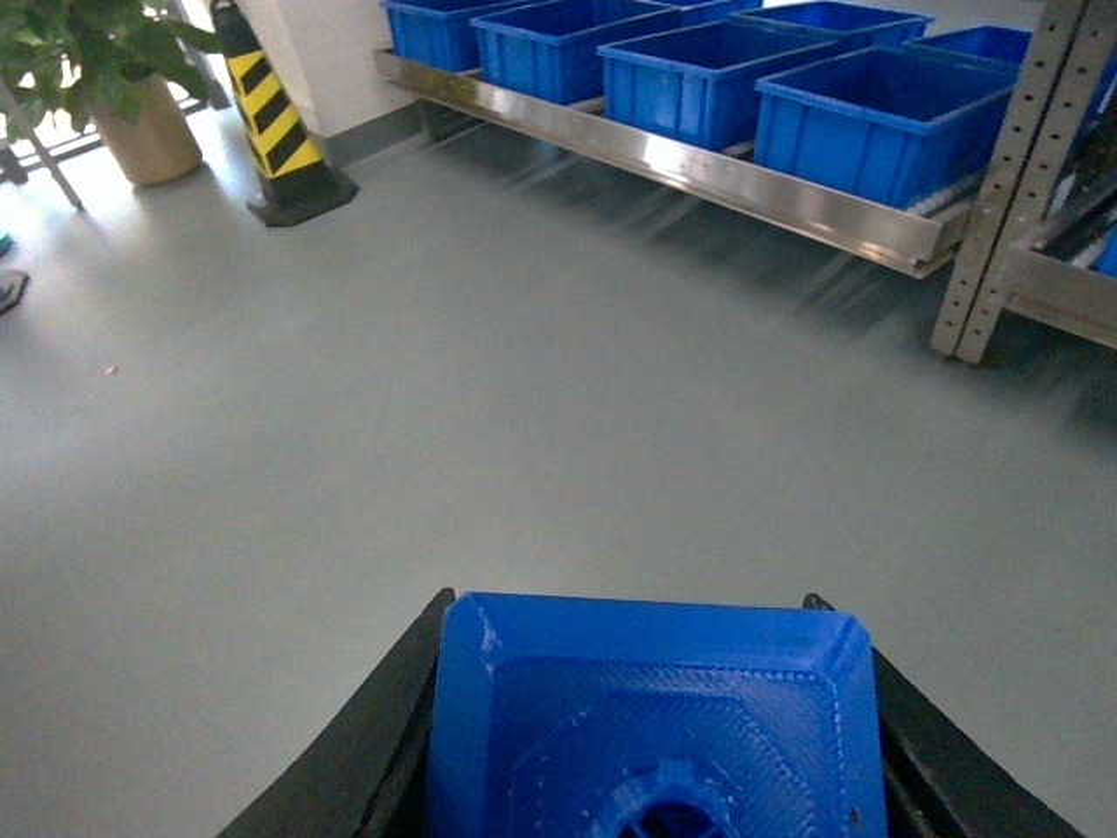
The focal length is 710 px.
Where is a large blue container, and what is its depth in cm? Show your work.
Pixel: (596, 720)
Endpoints: (435, 715), (877, 715)
Apparent span = 877 − 435 = 442 px
Physical span ≈ 4.1 cm
Distance = focal length × physical span ÷ apparent span = 710 × 4.1 ÷ 442 = 6.6 cm
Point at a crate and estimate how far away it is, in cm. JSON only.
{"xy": [885, 126], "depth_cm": 120.1}
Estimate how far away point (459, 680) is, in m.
0.065
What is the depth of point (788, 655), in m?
0.068
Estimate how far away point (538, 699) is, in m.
0.065
